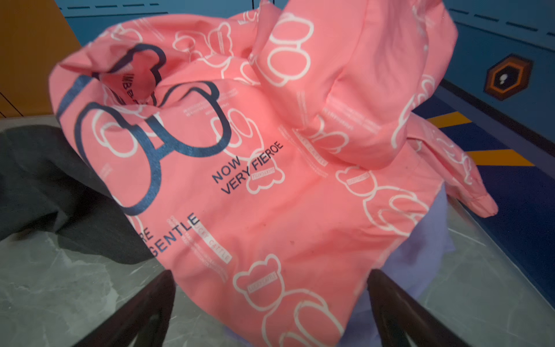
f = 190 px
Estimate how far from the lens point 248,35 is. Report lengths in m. 0.189 metres
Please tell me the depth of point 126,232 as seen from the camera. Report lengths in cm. 18.4 centimetres
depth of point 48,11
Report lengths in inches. 12.7 inches
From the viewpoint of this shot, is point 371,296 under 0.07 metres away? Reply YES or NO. NO
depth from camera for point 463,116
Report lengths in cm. 28.4 centimetres
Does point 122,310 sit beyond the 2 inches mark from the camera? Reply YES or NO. YES
